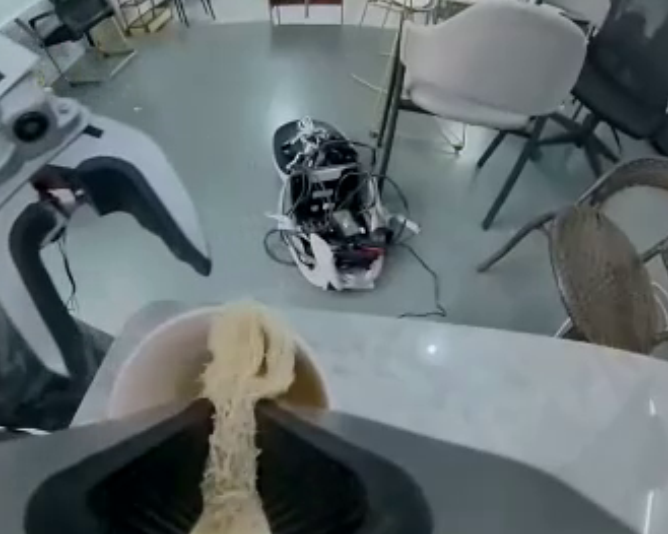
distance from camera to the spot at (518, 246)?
I'd estimate 114.7 cm.
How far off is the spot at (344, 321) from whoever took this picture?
The depth is 20.7 cm.
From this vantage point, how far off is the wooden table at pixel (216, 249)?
I'd need a view that shows the wooden table, and this one doesn't.
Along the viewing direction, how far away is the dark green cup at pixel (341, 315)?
I can't find the dark green cup in this picture.
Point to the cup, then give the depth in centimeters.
(147, 358), 11.3 cm
